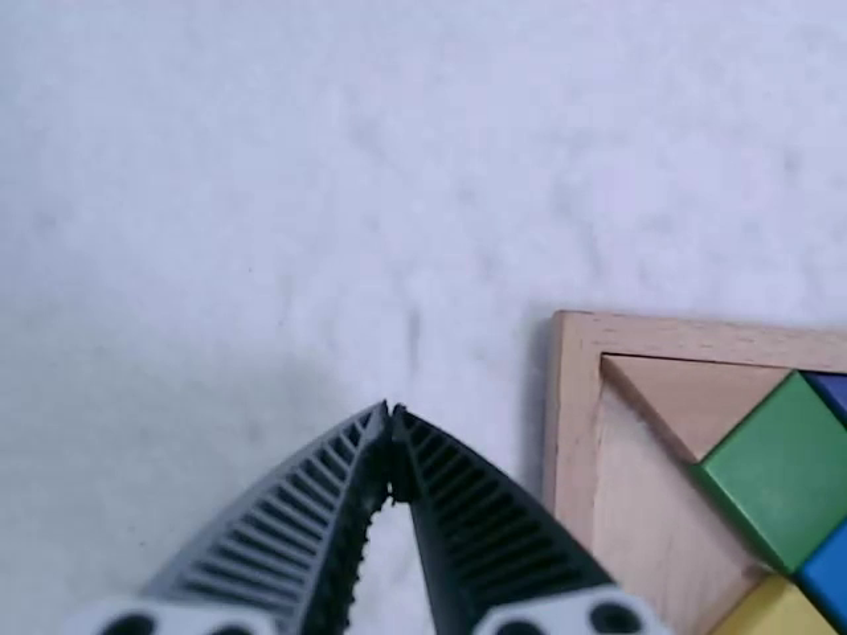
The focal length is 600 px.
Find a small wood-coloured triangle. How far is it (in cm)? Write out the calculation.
Pixel: (690, 397)
Edges: (689, 460), (696, 362)
Size in pixels = sqrt((696 - 689)**2 + (460 - 362)**2) = 98 px
Physical size ~ 2.3 cm
Depth = focal length * physical size / size in pixels = 600 * 2.3 / 98 = 14.1 cm
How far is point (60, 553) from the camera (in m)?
0.132
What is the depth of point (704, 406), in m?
0.141
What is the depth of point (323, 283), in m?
0.144
